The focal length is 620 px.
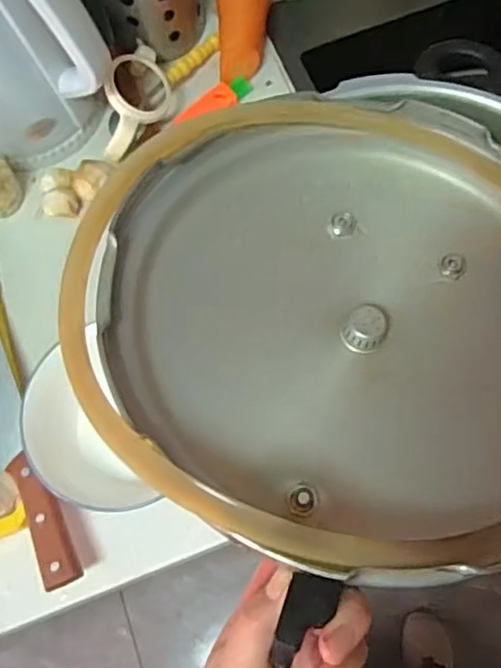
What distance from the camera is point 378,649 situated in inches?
45.83

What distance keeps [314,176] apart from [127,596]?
1059 millimetres

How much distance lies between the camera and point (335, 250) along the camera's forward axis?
1.391ft

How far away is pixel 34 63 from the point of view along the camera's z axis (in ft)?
1.881

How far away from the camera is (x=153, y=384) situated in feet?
1.126

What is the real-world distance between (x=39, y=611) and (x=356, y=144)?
1.456ft

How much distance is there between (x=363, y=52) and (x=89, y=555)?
56.0 centimetres

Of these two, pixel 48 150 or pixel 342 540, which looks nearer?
pixel 342 540

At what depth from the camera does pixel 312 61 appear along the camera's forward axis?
664 mm

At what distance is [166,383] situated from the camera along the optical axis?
1.144 feet

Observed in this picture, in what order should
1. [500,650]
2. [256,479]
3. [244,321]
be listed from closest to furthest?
[256,479], [244,321], [500,650]

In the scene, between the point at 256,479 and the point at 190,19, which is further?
the point at 190,19

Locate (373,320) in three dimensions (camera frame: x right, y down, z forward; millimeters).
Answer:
(77, -8, 381)

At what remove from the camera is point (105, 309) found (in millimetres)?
340

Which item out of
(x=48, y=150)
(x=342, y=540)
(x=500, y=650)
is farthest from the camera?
(x=500, y=650)

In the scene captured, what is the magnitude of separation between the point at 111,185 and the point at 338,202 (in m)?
0.151

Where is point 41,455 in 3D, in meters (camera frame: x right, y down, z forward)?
(-0.164, 0.096, 0.501)

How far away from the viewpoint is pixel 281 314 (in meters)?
0.406

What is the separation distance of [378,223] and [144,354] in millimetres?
188

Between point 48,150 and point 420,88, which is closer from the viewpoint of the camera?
point 420,88

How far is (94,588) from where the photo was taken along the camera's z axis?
0.523 metres

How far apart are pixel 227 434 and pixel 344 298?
13.3 centimetres

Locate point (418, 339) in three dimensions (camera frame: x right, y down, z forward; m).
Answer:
(0.113, 0.004, 0.411)
